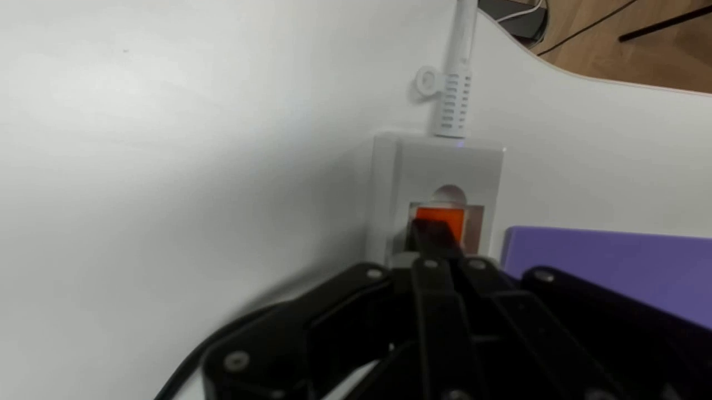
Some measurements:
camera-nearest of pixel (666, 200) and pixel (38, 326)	Pixel (38, 326)
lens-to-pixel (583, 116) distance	8.5 inches
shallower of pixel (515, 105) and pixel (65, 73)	Pixel (65, 73)
